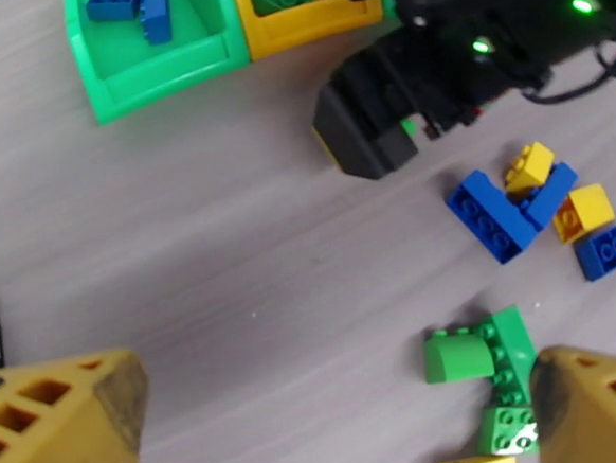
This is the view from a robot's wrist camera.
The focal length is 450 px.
Query: Along the approach direction, how far is the small yellow brick located at (586, 209) past the fingertips? Roughly is fine. Use a full sentence.
Result: The axial distance from the jaws to the small yellow brick located at (586, 209) is 18 cm.
Query: Is the small yellow brick located at (586, 209) left or right of the gripper, and by how much? Roughly is fine. Use a full sentence.
Result: Laterally, the small yellow brick located at (586, 209) lies away from the gripper tips by 19 cm right.
Query: What distance separates the small green block located at (457, 356) from the camera? Roughly is fine. Use a full sentence.
Result: Measured from the camera, the small green block located at (457, 356) is 23 cm away.
Query: Lateral shift needed to align the end effector with the small green block located at (457, 356)? Roughly is fine. Use a full sentence.
Result: Measured sideways from the fingers, the position of the small green block located at (457, 356) is 7 cm right.
